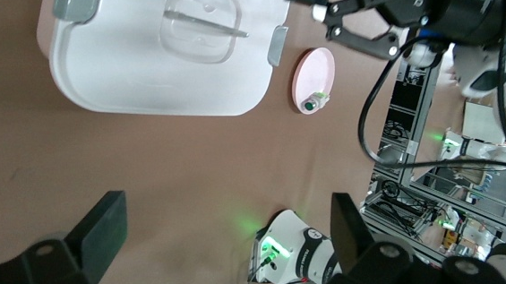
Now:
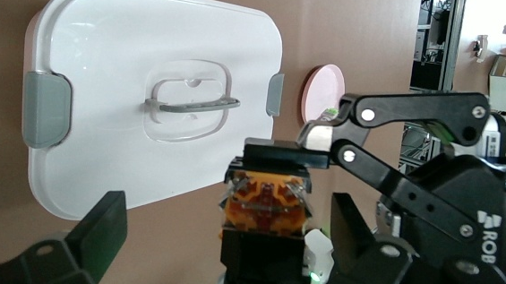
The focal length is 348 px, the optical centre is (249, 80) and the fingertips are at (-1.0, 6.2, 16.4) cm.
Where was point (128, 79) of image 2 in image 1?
out of view
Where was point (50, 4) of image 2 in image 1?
out of view
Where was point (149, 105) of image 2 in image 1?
[167, 14]
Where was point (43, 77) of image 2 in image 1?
out of view
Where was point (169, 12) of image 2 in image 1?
out of view
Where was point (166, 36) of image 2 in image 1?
out of view
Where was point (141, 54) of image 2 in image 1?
out of view
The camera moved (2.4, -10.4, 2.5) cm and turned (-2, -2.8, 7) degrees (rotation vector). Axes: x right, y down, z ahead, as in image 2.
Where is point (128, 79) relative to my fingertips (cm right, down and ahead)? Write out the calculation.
Match in image 1: out of view, so can't triangulate
Depth by eye ≈ 34.9 cm
Right of the camera = (x - centre x) × depth / focal length = (128 - 249) × 34.9 / 348 = -12.1 cm
Down from the camera = (y - centre y) × depth / focal length = (79 - 80) × 34.9 / 348 = -0.1 cm
Offset = (right, down, depth) - fingertips = (-12.1, -0.1, 34.9) - (-1.0, 6.2, 16.4) = (-11.1, -6.3, 18.5) cm
Between the fingers? no
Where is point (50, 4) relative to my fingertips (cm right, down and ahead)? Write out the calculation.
Match in image 1: out of view, so can't triangulate
Depth by eye ≈ 29.4 cm
Right of the camera ≈ -17.0 cm
Down from the camera ≈ -6.4 cm
Offset = (right, down, depth) - fingertips = (-17.0, -6.4, 29.4) - (-1.0, 6.2, 16.4) = (-16.0, -12.6, 13.0) cm
Between the fingers? no
